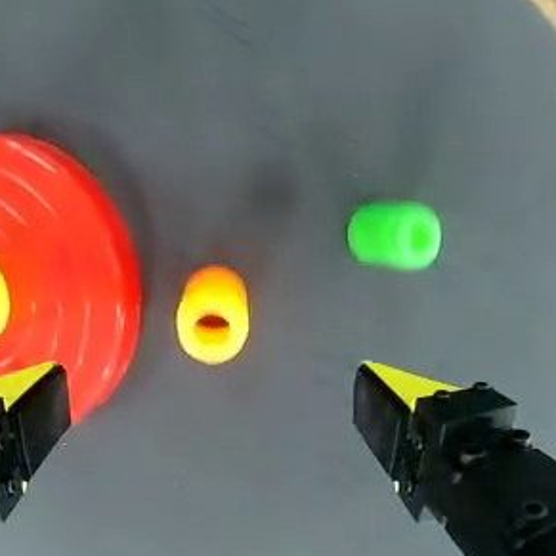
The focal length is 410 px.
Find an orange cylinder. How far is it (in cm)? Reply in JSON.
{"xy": [214, 308], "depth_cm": 14.9}
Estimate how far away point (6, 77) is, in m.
0.199
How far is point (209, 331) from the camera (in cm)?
15.4
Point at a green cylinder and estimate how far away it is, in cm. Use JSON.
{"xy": [396, 235], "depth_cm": 15.1}
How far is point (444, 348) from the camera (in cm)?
20.2
